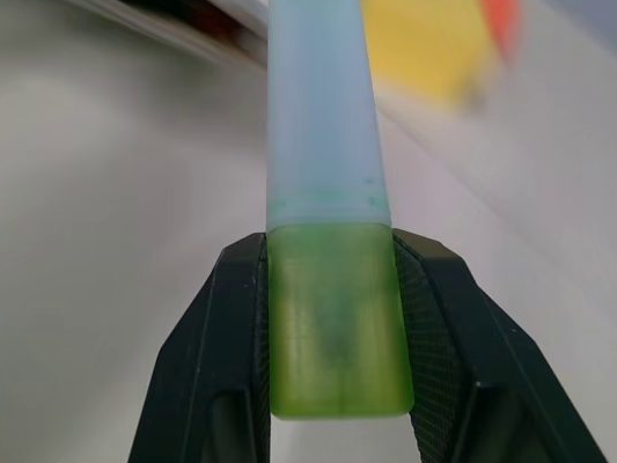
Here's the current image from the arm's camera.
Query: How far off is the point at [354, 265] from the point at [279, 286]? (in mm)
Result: 14 mm
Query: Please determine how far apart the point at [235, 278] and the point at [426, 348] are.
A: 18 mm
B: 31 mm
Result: B
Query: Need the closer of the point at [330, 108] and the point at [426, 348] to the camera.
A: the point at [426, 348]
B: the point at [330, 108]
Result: A
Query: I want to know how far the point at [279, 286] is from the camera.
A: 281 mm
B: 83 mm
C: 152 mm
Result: B
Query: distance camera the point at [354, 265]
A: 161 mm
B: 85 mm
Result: B
